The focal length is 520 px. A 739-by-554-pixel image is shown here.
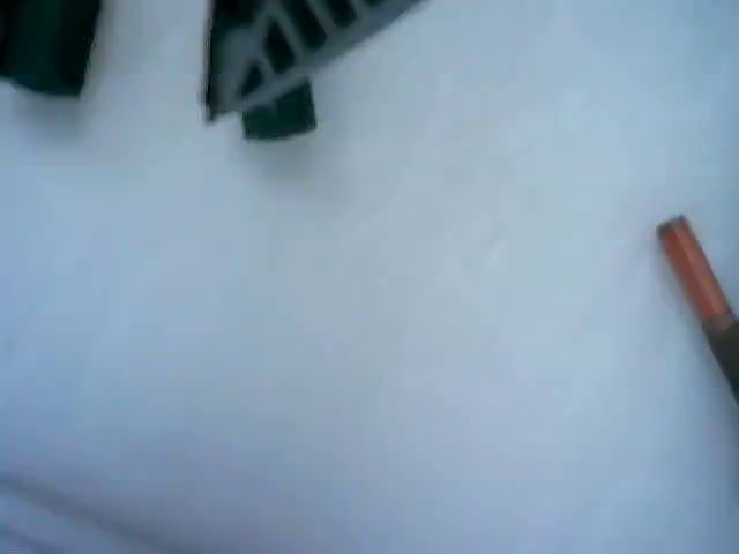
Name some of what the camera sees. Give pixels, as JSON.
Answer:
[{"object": "sleeve", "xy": [277, 117]}]

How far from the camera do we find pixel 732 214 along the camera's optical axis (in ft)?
0.941

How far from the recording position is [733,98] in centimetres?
29.2

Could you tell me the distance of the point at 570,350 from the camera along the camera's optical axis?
0.286 metres

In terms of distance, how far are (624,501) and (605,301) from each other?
0.348 ft

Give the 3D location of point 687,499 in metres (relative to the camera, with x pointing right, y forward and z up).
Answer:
(0.172, 0.277, -0.122)

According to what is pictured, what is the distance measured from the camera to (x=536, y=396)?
28.5 cm

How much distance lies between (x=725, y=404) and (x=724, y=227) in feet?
0.312

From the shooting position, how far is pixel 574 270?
289 mm

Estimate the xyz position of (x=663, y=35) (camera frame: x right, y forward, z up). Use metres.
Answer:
(0.169, 0.296, 0.132)

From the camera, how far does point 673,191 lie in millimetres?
289

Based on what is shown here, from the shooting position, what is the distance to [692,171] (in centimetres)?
29.0

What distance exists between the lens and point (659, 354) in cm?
28.3

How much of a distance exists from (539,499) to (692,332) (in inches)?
4.77

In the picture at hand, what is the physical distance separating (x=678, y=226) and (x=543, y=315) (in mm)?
82
